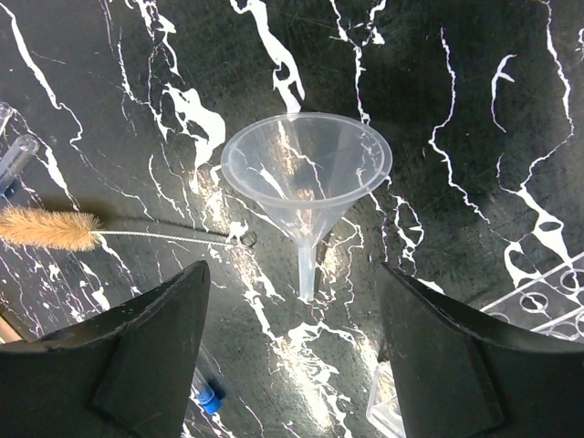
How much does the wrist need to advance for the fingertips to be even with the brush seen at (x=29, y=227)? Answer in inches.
around 2.9 in
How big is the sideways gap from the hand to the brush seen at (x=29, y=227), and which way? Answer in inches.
7.1 in to the left
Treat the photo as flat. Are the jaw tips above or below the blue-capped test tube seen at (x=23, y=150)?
below
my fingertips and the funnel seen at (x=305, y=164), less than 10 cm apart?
yes
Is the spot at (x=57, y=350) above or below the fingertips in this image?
below
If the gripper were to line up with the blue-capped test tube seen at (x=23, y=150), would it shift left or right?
left
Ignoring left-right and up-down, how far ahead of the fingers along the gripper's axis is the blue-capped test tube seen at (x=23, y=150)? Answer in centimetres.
around 10.0 cm
